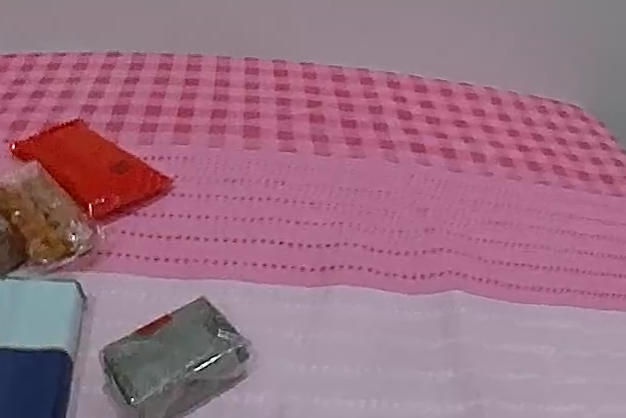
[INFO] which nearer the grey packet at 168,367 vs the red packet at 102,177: grey packet
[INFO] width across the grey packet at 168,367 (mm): 43
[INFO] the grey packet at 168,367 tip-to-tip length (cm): 6.3
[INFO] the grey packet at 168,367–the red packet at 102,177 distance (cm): 16.8
